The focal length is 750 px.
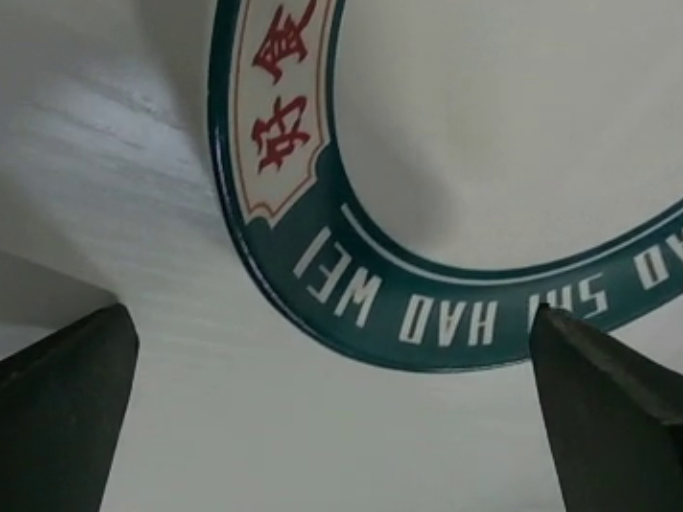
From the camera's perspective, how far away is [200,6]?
106 mm

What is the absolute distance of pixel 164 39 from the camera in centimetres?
10.8

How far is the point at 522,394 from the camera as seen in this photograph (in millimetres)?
249

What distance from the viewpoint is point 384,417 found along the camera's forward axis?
0.221 metres

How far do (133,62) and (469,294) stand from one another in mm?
97

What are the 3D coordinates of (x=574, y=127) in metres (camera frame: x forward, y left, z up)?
(0.157, -0.049, 0.027)

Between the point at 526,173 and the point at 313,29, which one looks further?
the point at 526,173

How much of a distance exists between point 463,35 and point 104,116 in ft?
0.200

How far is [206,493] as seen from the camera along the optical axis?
0.210m

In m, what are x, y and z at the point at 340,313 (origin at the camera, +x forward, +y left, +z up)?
(0.150, 0.000, -0.011)

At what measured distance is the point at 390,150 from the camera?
13.8cm

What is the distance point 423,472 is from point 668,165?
0.136m

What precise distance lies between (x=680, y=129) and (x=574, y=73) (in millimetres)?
43

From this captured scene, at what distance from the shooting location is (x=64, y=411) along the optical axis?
0.116 meters

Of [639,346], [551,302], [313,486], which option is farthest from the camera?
[639,346]

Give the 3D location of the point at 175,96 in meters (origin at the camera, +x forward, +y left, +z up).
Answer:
(0.115, 0.025, 0.024)

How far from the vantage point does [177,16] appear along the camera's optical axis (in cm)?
10.6

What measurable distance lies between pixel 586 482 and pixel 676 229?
10.1cm

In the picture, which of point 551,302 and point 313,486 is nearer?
point 551,302

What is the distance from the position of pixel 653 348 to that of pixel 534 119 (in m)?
0.152

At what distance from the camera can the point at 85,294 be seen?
138 mm

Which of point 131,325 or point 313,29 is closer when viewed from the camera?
point 313,29

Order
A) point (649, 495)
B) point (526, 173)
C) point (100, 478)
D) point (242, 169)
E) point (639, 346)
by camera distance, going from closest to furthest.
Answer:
1. point (649, 495)
2. point (242, 169)
3. point (100, 478)
4. point (526, 173)
5. point (639, 346)
